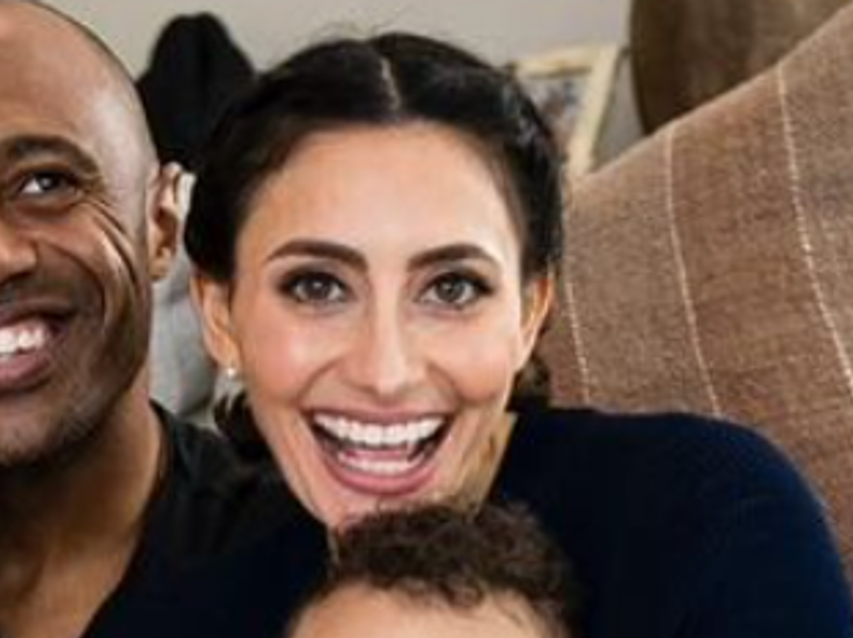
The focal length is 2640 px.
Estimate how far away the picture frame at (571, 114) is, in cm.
337.7
